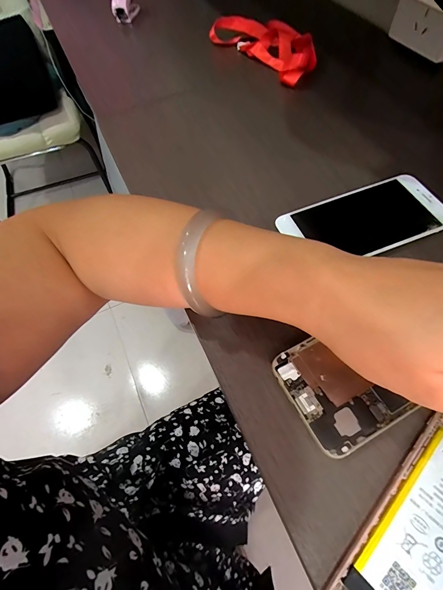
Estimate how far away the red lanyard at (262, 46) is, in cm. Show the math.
Edge pixels: (218, 17), (311, 71)
Real size ≈ 13.9 cm
Size in the image = sqrt((311 - 218)^2 + (71 - 17)^2) = 108 px
Focal length ≈ 300 px
Depth = focal length * real size / size in the image = 300 * 13.9 / 108 = 38.6 cm
